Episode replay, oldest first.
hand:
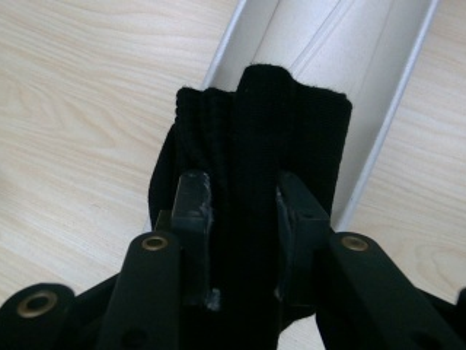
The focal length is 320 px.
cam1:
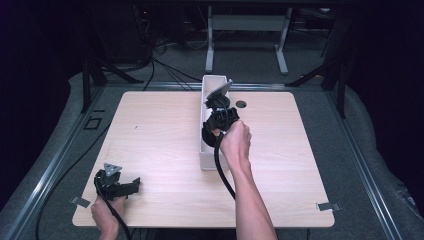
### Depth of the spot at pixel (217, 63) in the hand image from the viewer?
18.9 cm

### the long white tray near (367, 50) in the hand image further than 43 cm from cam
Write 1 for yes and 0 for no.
0

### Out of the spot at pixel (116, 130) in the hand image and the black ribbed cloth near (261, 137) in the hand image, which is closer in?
the black ribbed cloth near (261, 137) in the hand image

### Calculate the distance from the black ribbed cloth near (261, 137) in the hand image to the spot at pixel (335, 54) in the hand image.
21.4 cm

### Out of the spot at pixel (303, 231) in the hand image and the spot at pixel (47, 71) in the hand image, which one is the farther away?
the spot at pixel (47, 71) in the hand image

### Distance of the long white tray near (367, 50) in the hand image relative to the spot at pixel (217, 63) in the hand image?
15.7 cm

